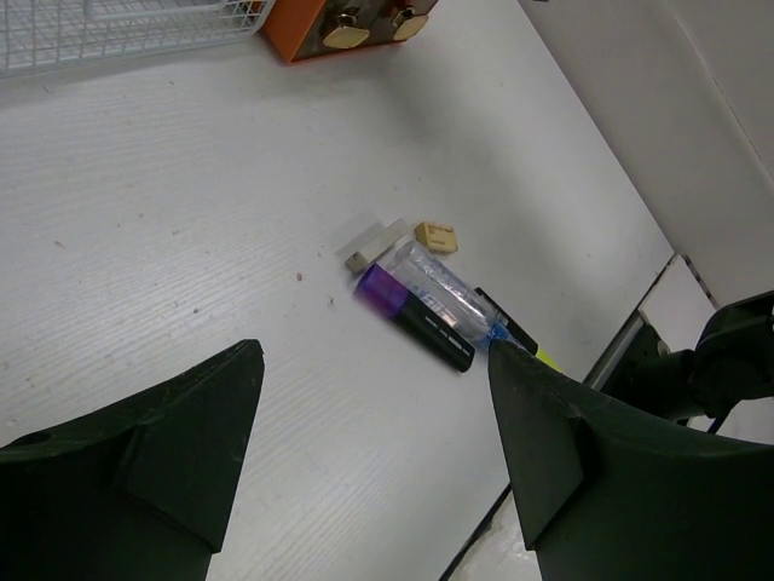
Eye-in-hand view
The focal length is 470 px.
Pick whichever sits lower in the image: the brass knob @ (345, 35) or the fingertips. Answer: the fingertips
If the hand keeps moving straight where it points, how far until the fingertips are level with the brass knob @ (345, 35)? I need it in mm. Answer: 305
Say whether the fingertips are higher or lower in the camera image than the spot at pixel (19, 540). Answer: higher
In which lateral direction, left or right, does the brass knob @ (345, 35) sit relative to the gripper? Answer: left
